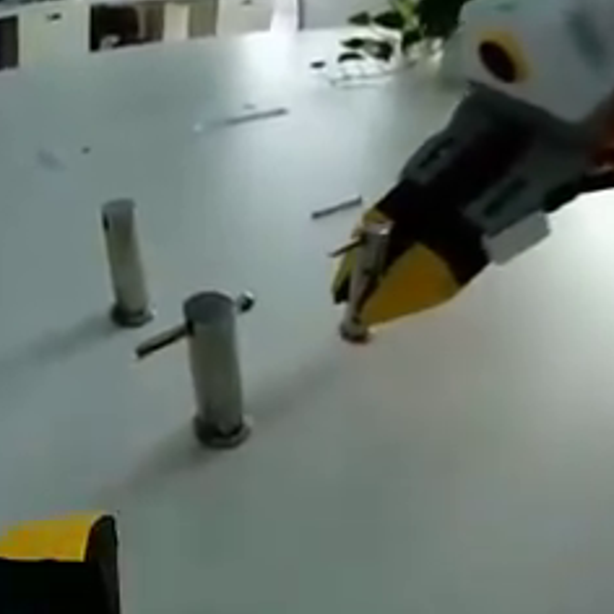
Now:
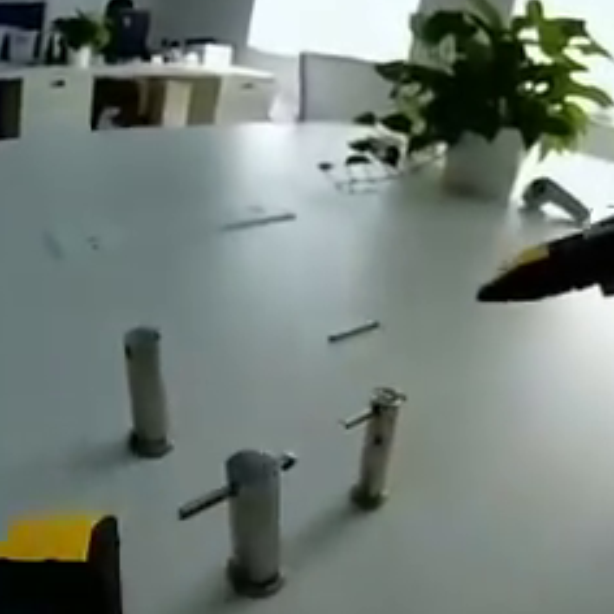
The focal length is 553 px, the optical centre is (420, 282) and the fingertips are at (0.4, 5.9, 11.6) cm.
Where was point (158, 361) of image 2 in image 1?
[135, 233]
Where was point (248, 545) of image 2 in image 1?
[211, 393]
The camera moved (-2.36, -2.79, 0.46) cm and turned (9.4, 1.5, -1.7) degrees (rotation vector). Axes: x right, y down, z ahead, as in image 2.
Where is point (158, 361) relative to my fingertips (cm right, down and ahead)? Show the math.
In image 1: (135, 233)
Lens distortion: too large to triangulate
Depth by eye ≈ 24.1 cm
Right of the camera ≈ -12.5 cm
Down from the camera ≈ 3.7 cm
From the fingertips = (right, down, depth) − fingertips = (-12.5, 3.7, 24.1) − (0.4, 5.9, 11.6) = (-12.9, -2.2, 12.5) cm
Between the fingers? no
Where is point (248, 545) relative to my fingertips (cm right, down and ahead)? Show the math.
In image 1: (211, 393)
Lens distortion: too large to triangulate
Depth by eye ≈ 18.4 cm
Right of the camera ≈ -6.5 cm
Down from the camera ≈ 9.9 cm
From the fingertips = (right, down, depth) − fingertips = (-6.5, 9.9, 18.4) − (0.4, 5.9, 11.6) = (-6.9, 4.0, 6.8) cm
Between the fingers? no
